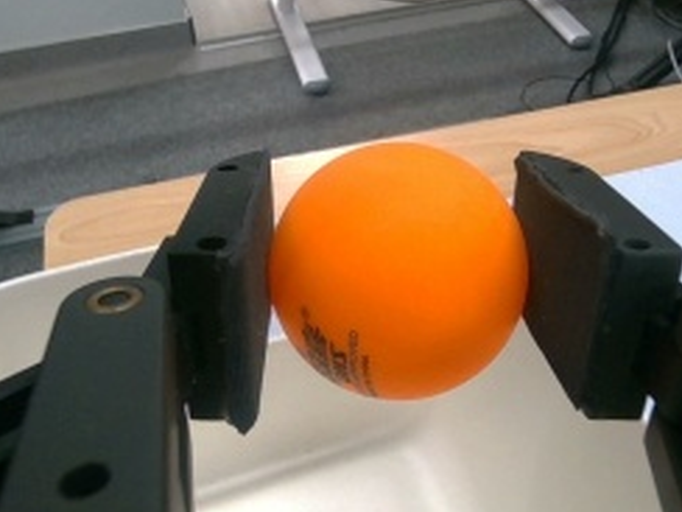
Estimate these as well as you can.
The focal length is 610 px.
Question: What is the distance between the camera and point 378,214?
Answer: 4 inches.

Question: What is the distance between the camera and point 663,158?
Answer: 18 inches.

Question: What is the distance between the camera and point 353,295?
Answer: 4 inches.

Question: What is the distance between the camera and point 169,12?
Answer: 65 inches.

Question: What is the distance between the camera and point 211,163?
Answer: 55 inches.

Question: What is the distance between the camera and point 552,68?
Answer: 66 inches.

